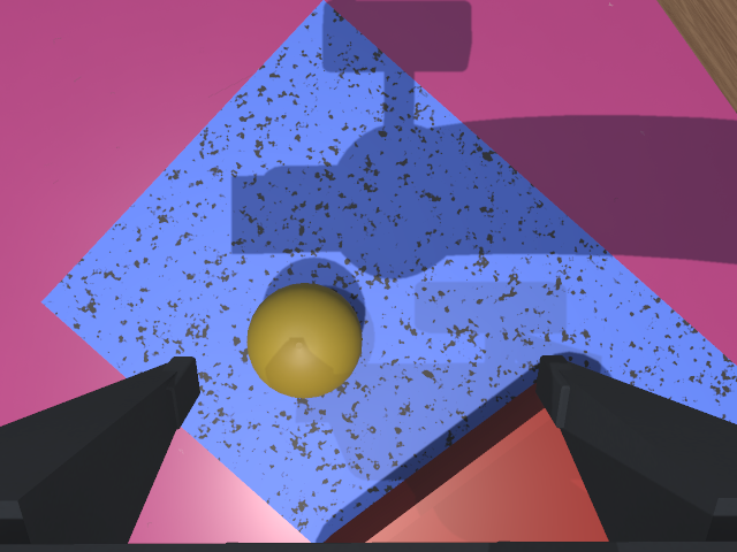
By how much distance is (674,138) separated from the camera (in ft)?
0.918

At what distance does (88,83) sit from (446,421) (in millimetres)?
277

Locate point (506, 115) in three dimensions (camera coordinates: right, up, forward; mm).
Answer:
(80, 93, 277)

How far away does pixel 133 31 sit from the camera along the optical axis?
27.2 cm

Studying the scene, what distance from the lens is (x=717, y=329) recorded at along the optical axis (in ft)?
0.905

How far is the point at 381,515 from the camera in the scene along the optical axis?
0.243m

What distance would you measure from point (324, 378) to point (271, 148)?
134mm

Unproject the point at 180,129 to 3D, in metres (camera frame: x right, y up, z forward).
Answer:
(-0.107, 0.083, 0.271)

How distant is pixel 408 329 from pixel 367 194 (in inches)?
3.12

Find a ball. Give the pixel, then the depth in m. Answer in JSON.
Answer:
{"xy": [304, 340], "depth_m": 0.210}

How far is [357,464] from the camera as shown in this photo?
264mm

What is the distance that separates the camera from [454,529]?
261 mm

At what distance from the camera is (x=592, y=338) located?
271 mm

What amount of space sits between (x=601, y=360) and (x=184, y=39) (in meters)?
0.299

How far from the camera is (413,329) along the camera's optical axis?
0.268 meters
